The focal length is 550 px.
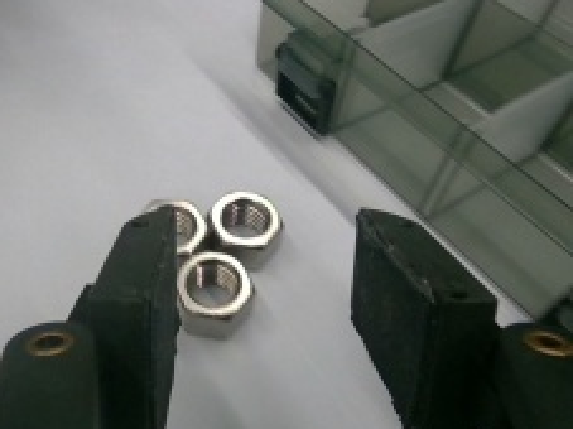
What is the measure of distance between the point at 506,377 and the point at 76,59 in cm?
20.6

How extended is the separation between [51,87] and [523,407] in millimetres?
199

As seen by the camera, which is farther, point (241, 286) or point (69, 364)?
point (241, 286)

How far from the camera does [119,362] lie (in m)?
0.070

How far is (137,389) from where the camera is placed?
0.230 ft

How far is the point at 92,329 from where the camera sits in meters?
0.067

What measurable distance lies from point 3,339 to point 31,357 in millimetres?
93

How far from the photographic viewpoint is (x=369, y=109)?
0.598ft

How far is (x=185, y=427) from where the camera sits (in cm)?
13.5

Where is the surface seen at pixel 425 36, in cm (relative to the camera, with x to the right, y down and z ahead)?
(4.9, -6.4, 20.4)

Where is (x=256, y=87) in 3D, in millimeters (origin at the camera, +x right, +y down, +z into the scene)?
(-13, -52, 223)

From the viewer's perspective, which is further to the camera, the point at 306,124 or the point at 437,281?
the point at 306,124

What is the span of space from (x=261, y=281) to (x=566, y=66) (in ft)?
0.417

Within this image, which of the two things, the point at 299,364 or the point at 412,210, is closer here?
the point at 299,364

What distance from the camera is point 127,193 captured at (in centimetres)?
17.9

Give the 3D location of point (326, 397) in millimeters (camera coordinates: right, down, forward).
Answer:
(10, 48, 146)

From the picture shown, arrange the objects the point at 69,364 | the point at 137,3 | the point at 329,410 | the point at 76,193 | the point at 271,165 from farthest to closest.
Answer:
1. the point at 137,3
2. the point at 271,165
3. the point at 76,193
4. the point at 329,410
5. the point at 69,364

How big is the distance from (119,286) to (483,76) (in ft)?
0.633

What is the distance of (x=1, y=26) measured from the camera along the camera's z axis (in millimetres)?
227

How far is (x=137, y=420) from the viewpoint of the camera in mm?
71

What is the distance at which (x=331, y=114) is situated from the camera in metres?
0.195

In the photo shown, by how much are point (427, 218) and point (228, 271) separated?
71mm

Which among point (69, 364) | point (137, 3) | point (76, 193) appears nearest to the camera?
point (69, 364)
